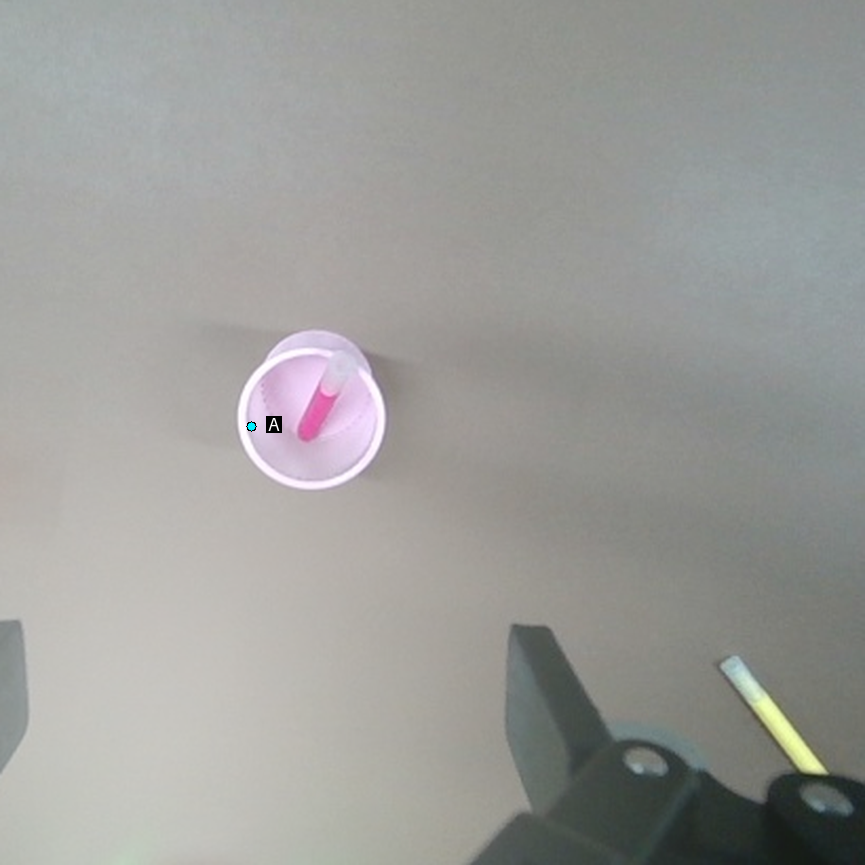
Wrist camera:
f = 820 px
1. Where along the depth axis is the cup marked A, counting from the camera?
52.5cm
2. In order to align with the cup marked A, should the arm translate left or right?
left
